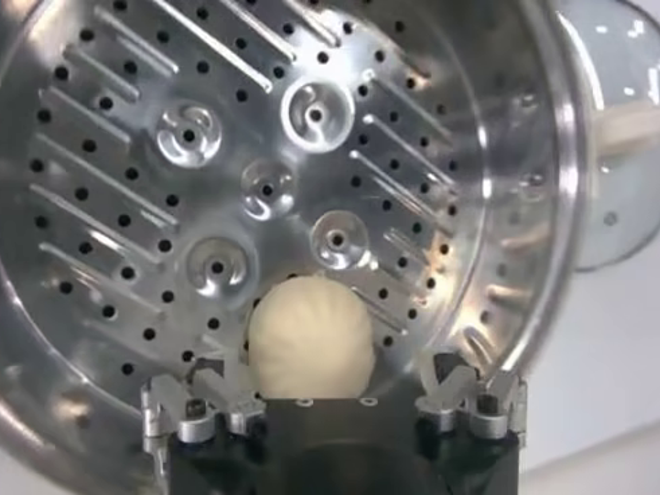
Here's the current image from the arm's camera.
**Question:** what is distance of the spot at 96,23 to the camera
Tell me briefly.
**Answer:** The camera is 8.6 inches from the spot at 96,23.

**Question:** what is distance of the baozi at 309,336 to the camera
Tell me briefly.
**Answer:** The camera is 9.4 inches from the baozi at 309,336.

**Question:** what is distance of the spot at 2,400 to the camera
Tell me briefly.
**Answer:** The camera is 6.5 inches from the spot at 2,400.

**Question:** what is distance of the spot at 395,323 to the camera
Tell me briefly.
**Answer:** The camera is 11.0 inches from the spot at 395,323.

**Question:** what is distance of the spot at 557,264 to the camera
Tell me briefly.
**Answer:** The camera is 9.1 inches from the spot at 557,264.

